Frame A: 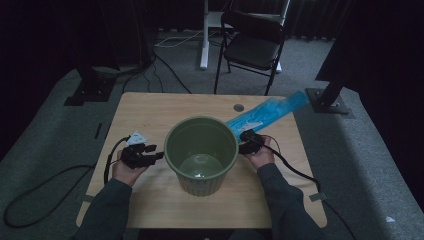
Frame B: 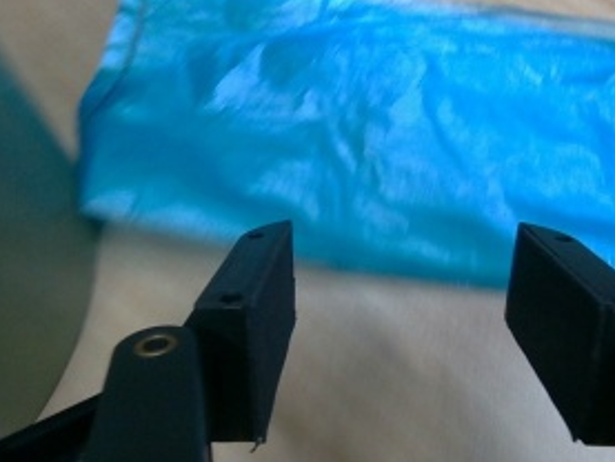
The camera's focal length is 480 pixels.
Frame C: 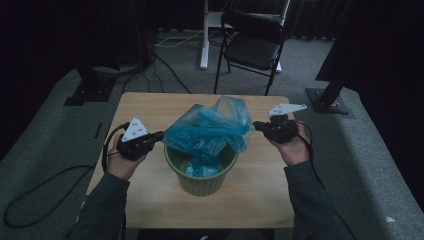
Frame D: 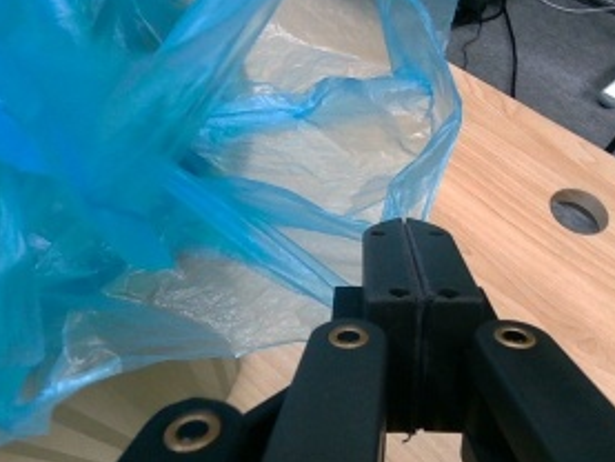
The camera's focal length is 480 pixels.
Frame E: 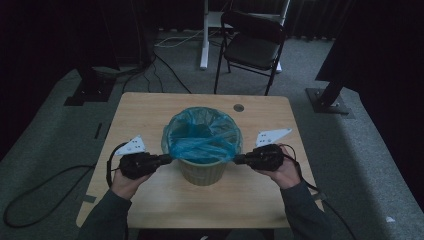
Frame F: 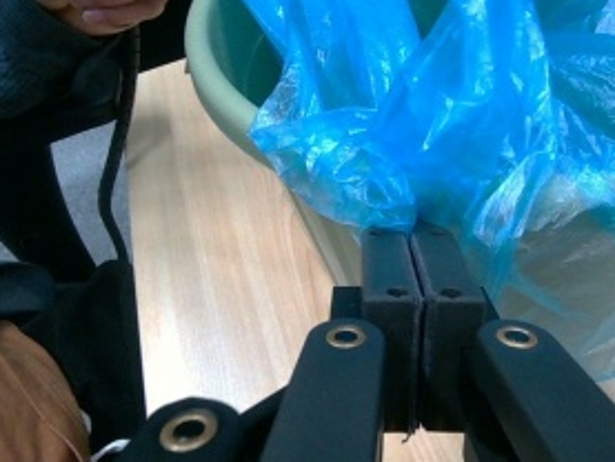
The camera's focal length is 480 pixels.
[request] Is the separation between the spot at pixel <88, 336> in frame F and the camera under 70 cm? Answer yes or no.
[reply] yes
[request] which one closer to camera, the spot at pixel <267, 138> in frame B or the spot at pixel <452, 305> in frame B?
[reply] The spot at pixel <452, 305> in frame B is closest.
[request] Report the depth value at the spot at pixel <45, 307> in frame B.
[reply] Approximately 13.3 cm.
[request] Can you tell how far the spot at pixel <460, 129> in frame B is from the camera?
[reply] 16.9 cm, roughly.
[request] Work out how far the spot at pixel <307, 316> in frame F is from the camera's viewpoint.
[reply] Approximately 31.1 cm.
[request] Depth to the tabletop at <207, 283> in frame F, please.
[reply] I'd say 34.7 cm.
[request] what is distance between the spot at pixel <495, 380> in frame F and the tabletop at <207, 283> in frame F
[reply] 30.1 cm
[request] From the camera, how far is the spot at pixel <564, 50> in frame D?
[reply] 153.5 cm, roughly.
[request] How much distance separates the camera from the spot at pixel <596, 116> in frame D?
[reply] 133.9 cm from the camera.
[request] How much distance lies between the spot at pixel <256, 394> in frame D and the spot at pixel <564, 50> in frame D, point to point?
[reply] The distance is about 167.4 cm.
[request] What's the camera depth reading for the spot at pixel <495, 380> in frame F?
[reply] The spot at pixel <495, 380> in frame F sits about 6.2 cm away.
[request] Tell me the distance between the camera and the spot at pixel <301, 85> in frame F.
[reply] 13.6 cm.
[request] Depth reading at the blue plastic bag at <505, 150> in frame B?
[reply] I'd estimate 16.5 cm.
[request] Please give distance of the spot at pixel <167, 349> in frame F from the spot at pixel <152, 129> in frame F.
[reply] Somewhere around 24.7 cm.
